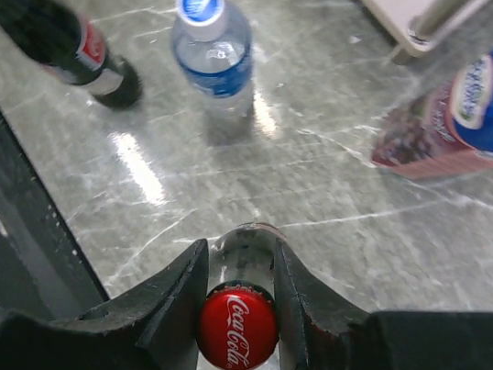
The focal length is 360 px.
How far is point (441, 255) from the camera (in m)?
0.43
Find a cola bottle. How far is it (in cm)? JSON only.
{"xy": [56, 37], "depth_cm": 27.3}
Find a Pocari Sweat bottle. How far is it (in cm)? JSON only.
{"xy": [213, 35], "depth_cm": 24.2}
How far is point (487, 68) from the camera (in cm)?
23.2
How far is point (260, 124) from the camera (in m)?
0.43
